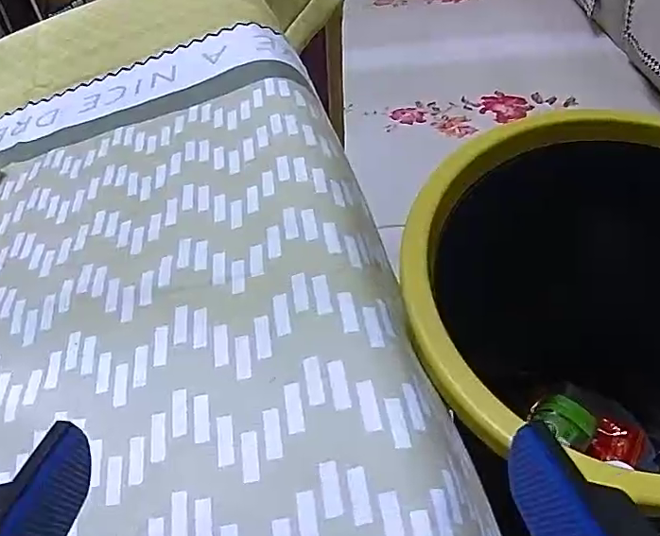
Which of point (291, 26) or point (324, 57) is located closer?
point (291, 26)

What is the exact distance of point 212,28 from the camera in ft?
1.143

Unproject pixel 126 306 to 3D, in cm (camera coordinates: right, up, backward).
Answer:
(-7.4, -1.4, -20.4)

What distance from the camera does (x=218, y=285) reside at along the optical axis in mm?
204

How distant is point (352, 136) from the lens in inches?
46.65

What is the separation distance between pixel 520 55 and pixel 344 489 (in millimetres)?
1412

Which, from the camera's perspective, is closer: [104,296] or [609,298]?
[104,296]

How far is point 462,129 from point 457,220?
912 millimetres

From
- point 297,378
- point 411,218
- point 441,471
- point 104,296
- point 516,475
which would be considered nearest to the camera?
point 516,475

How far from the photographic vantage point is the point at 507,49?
1364 millimetres

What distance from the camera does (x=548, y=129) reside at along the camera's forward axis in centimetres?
31.1

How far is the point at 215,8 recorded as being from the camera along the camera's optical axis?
1.200 ft

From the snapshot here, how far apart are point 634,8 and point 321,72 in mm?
969

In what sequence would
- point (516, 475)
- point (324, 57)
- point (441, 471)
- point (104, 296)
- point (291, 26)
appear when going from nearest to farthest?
point (516, 475) < point (441, 471) < point (104, 296) < point (291, 26) < point (324, 57)

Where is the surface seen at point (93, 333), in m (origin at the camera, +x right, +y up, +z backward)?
(-0.085, -0.024, -0.198)

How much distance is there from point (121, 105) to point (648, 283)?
1.158 feet

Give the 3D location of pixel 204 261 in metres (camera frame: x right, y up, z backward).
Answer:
(-0.047, 0.003, -0.214)

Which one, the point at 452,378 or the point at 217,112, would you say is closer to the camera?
the point at 452,378

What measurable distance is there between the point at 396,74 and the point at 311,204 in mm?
1216

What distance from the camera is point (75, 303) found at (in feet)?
0.686

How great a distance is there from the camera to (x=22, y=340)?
0.656ft

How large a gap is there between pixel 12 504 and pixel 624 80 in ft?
4.691

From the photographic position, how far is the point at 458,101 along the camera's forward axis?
1220 millimetres
